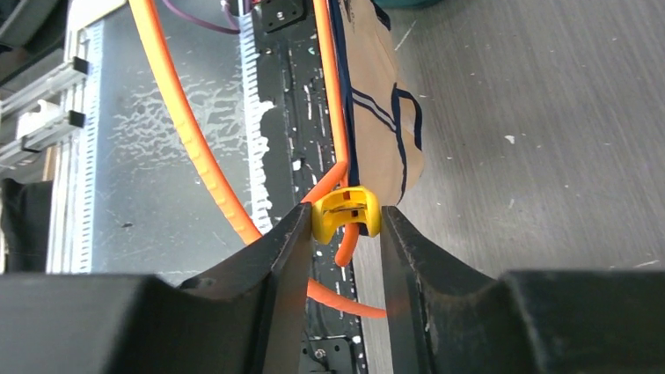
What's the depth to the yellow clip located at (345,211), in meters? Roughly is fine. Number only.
0.14

